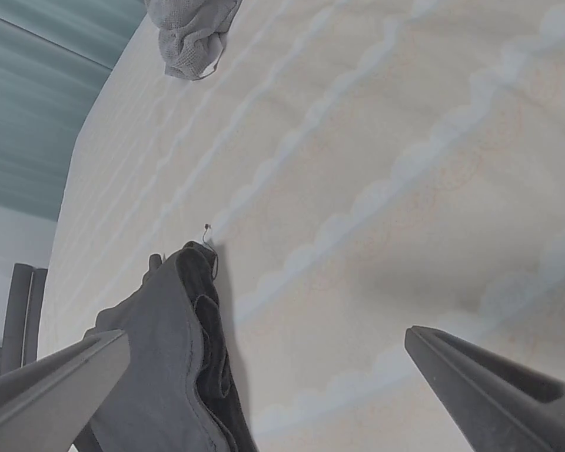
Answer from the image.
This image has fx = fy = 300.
What's the distance between the point at (x=279, y=448) and the point at (x=241, y=333) (millimeters)? No need to be exact. Answer in a sentence.

The direct distance between the point at (x=279, y=448) and the point at (x=241, y=333) works out to 77 millimeters.

What's the distance between the point at (x=240, y=240) and the point at (x=235, y=296) (millimeters)? No need to be exact. Answer in a sentence.

The direct distance between the point at (x=240, y=240) and the point at (x=235, y=296) works out to 42 millimeters.

What's the distance between the point at (x=210, y=119) and the point at (x=494, y=332) (millimeters)? No need to be exact. Answer in a sentence.

The direct distance between the point at (x=210, y=119) and the point at (x=494, y=332) works out to 298 millimeters.

Which has the lower depth value, the point at (x=279, y=448) or the point at (x=241, y=333)? Answer in a sentence.

Looking at the point at (x=279, y=448) and the point at (x=241, y=333), the camera sits closer to the point at (x=279, y=448).

Is it the point at (x=210, y=119) or the point at (x=240, y=240) that's closer to the camera? Answer in a sentence.

Of the point at (x=210, y=119) and the point at (x=240, y=240), the one in front from the camera's view is the point at (x=240, y=240).

Is the point at (x=235, y=296) farther from the camera than the point at (x=494, y=332)? (Y/N)

Y.

